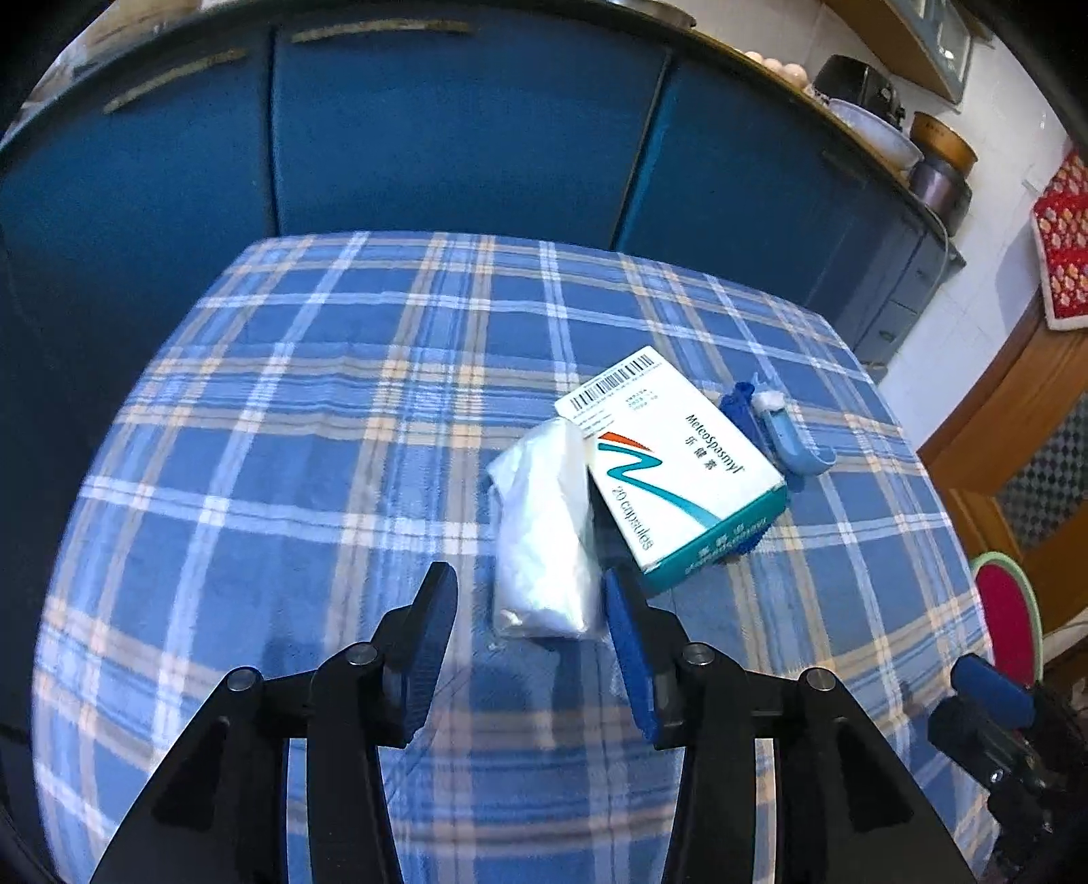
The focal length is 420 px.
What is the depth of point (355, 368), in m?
0.192
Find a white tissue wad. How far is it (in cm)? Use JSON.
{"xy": [545, 559], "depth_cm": 12.0}
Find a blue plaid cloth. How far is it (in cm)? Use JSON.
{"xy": [304, 446], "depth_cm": 16.0}
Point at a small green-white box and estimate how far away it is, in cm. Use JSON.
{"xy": [685, 489], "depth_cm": 12.2}
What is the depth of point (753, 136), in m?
0.351
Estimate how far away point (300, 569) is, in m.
0.129
